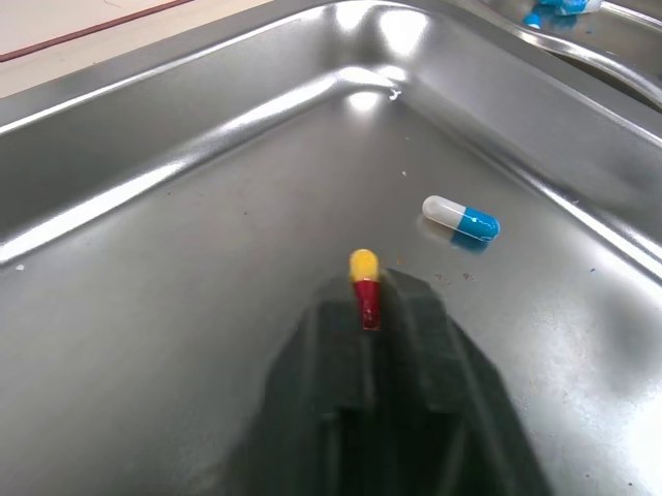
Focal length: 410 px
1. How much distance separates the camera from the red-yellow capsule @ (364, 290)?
101mm
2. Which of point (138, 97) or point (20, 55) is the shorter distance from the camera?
point (138, 97)
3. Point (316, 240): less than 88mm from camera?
no
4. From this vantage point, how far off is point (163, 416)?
86mm
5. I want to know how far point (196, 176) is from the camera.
126mm
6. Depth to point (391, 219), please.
122mm
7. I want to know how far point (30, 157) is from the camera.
107mm
